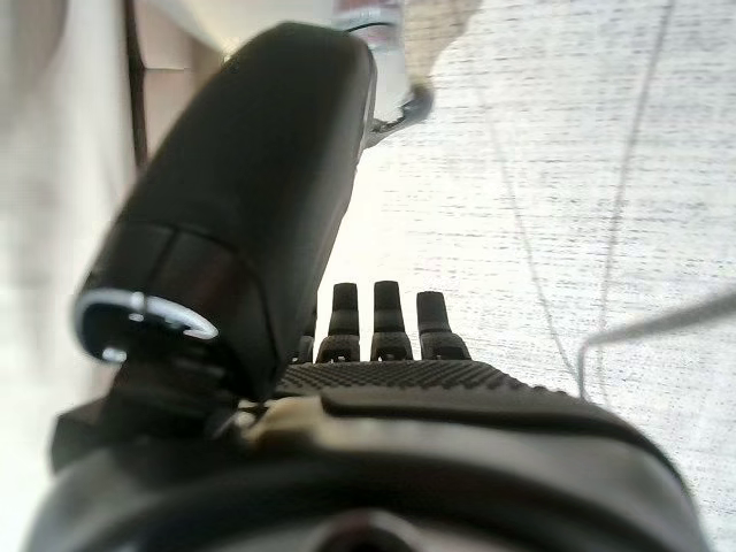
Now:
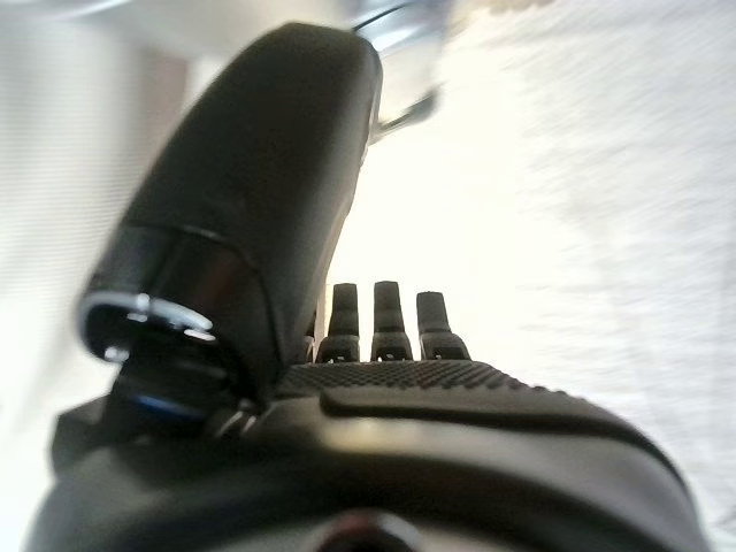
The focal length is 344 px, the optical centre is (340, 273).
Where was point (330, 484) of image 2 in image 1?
on the gripper
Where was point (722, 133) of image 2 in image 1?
[531, 110]
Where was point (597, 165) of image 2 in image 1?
[440, 133]
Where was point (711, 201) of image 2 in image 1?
[524, 167]
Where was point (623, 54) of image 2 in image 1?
[456, 40]
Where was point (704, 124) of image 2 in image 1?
[517, 102]
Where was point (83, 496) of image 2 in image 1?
on the gripper
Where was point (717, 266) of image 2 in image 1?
[530, 221]
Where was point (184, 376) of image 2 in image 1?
on the gripper
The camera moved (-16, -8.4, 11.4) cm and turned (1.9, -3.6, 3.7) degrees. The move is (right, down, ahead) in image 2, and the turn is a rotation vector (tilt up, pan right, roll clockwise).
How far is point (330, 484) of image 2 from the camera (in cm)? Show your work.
Match in image 1: it moves with the camera, so can't triangulate
Depth by eye ≈ 4.6 cm
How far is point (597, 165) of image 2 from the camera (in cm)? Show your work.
Match in image 1: (440, 133)
Lens distortion: small
With the camera's turn undone = (440, 133) rotated by (-1.9, 3.6, -3.7) degrees = (453, 137)
Shift in x = 453 - 597 = -144 px
Pixels from centre = 453 - 340 = 113 px
Depth = (focal length × move right - pixels from centre × move ahead) / shift = (344 × (-16) - 113 × 11.4) / (-144) = (-5504 - 1288.2) / (-144) = -6792.2 / (-144) = 47.2 cm
